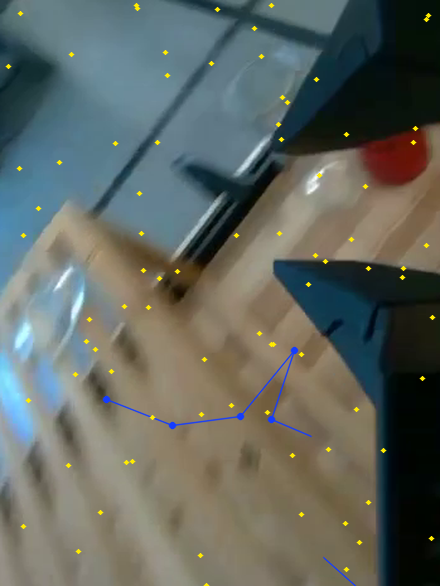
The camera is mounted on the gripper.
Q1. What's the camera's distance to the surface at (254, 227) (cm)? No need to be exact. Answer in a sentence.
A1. Along the camera's viewing axis, the surface at (254, 227) is 39 centimetres out.

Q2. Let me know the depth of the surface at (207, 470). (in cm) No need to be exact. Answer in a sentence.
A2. From where the picture was taken, the surface at (207, 470) is about 17 centimetres away.

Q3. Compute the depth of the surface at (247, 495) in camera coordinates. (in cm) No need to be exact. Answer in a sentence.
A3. The surface at (247, 495) appears at a camera distance of 16 centimetres.

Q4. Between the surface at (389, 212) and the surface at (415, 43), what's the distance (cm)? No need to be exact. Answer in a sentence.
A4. The distance of the surface at (389, 212) from the surface at (415, 43) is about 29 centimetres.

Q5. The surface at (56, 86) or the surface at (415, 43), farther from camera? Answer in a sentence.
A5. Between the surface at (56, 86) and the surface at (415, 43), the object deeper in the scene is the surface at (56, 86).

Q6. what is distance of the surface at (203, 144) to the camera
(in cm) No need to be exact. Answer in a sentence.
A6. Along the camera's viewing axis, the surface at (203, 144) is 163 centimetres out.

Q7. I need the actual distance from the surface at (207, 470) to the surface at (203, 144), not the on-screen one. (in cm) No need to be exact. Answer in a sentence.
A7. In the real scene, the surface at (207, 470) and the surface at (203, 144) are separated by 161 centimetres, point to point.

